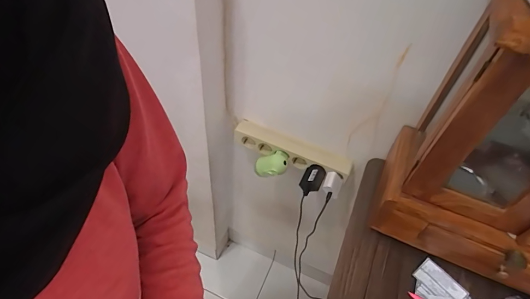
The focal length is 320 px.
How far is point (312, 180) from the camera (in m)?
0.71
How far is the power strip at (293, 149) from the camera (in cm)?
78.9
